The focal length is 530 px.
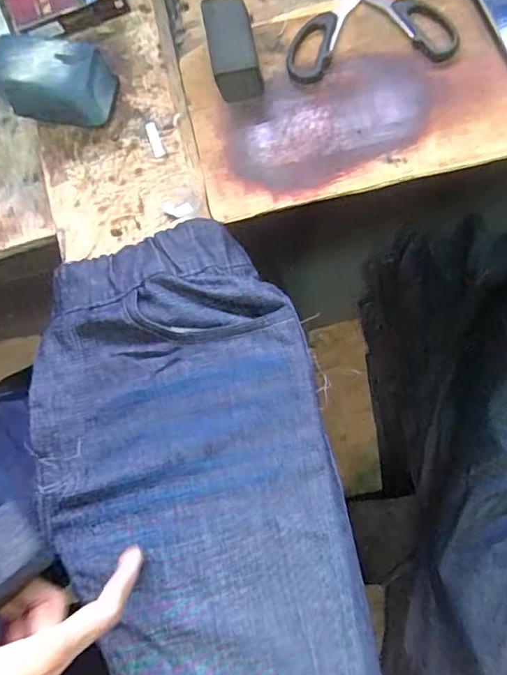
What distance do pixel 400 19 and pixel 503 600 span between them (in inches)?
26.91

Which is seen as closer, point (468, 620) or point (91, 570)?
point (91, 570)

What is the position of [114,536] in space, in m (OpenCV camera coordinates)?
(-0.095, 0.147, 0.399)

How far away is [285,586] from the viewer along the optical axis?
360mm

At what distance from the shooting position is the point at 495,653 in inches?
25.13

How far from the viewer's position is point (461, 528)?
26.79 inches

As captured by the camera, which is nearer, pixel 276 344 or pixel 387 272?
pixel 276 344

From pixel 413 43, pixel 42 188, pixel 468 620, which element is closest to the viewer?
pixel 413 43

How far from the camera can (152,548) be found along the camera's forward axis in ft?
1.279

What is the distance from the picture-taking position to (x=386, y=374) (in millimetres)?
1112

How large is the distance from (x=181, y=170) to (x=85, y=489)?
0.856 ft

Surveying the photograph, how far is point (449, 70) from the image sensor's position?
1.414ft

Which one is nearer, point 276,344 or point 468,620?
point 276,344

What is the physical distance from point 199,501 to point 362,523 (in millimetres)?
758

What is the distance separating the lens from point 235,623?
364 millimetres

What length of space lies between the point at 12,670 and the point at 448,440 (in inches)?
26.85

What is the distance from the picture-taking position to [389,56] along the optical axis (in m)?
0.443

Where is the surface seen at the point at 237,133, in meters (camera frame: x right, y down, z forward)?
(-0.007, -0.174, 0.464)

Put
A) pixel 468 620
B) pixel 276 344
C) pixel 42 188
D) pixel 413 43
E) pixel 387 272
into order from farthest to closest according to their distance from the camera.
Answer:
pixel 387 272 > pixel 468 620 > pixel 42 188 > pixel 413 43 > pixel 276 344

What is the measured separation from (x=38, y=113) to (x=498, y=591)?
2.439ft

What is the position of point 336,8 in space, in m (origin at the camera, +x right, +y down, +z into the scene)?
(0.079, -0.288, 0.462)

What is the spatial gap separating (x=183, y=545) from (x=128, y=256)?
8.83 inches

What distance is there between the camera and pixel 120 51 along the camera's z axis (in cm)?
48.3
